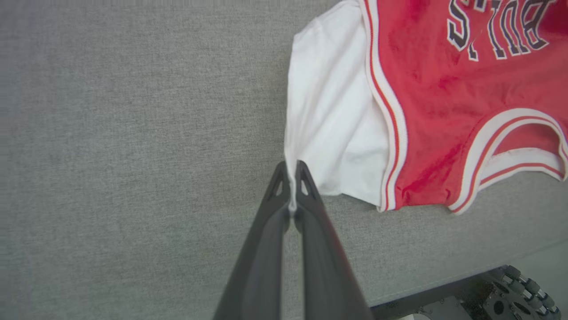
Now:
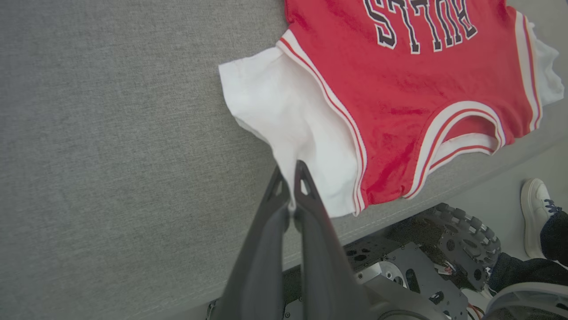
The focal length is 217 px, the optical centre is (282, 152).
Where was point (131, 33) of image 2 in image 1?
[196, 74]
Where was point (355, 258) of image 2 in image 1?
[387, 305]
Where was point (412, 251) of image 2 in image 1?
[452, 307]
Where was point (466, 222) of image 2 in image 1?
[520, 284]
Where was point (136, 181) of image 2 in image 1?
[184, 217]
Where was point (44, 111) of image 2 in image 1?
[111, 143]
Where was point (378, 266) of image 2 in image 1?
[411, 317]
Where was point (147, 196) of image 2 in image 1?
[192, 233]
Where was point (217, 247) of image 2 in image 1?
hidden
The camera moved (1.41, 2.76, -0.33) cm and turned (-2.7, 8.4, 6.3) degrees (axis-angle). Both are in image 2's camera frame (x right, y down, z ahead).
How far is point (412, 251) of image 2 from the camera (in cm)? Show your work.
Same point in image 1: (452, 307)
Lens distortion: too large to triangulate
Depth by eye ≈ 41.0 cm
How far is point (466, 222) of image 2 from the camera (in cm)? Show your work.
Same point in image 1: (520, 284)
Lens distortion: too large to triangulate
Depth by eye ≈ 40.7 cm
